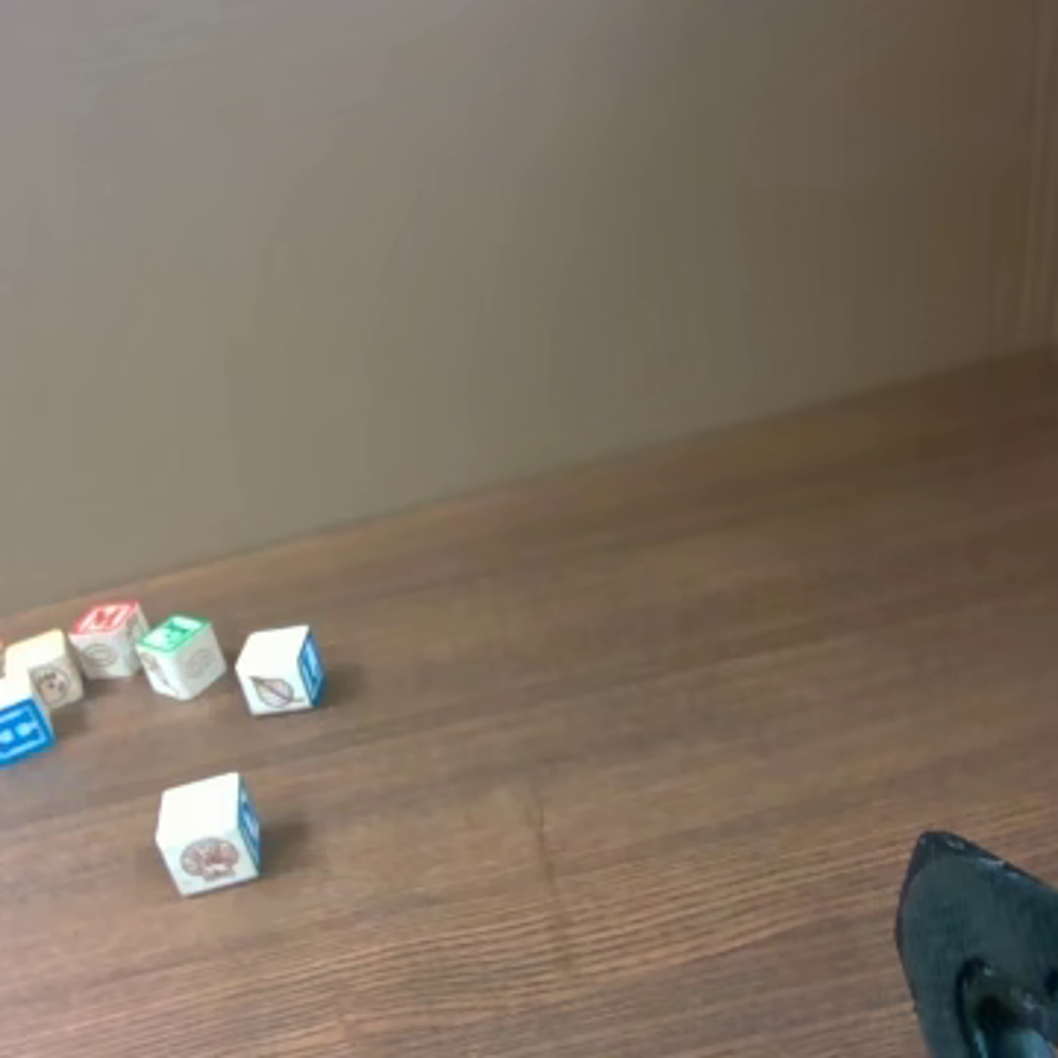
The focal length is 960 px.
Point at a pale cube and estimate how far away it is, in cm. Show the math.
Position in the image: (107, 633)
Edges: (110, 603), (110, 677)
Size in the image = 677 - 603 = 74 px
Actual size ~ 4.0 cm
Distance = focal length * actual size / size in the image = 960 * 4.0 / 74 = 51.9 cm
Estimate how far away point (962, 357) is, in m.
0.678
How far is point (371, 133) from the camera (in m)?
0.556
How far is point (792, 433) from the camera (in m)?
0.638
